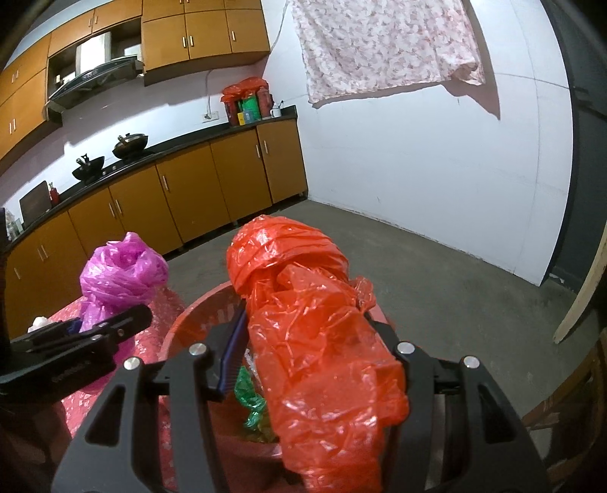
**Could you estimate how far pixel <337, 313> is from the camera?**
about 3.3 in

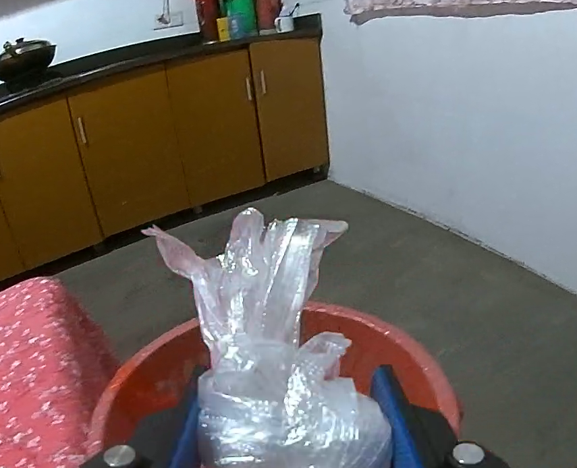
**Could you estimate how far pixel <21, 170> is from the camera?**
about 54.6 in

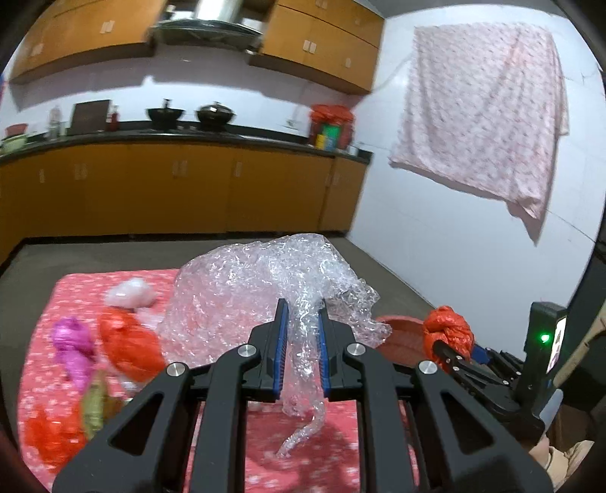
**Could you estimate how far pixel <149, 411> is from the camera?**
about 1.8 in

